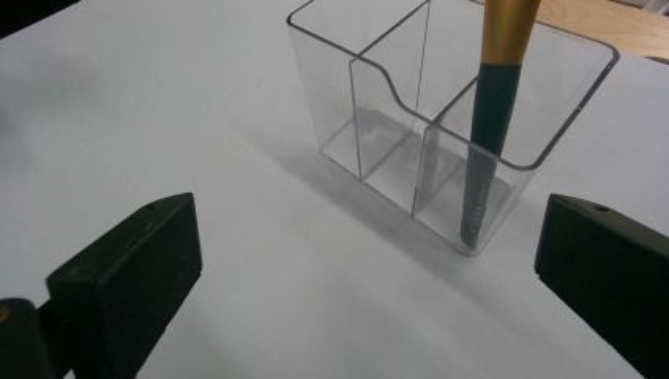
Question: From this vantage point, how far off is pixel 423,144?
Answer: 5.9 in

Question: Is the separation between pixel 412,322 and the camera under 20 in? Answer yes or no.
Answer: yes

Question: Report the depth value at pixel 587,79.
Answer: 5.5 in

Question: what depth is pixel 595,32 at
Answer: 12.1 in

